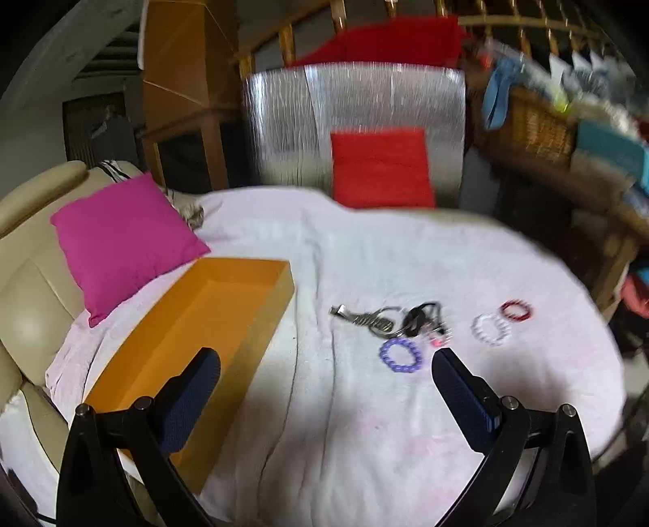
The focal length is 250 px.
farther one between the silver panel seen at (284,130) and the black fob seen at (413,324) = The silver panel
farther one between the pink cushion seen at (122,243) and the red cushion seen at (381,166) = The red cushion
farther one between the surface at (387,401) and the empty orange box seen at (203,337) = The empty orange box seen at (203,337)
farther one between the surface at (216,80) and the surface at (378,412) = The surface at (216,80)
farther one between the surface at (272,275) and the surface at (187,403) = The surface at (272,275)
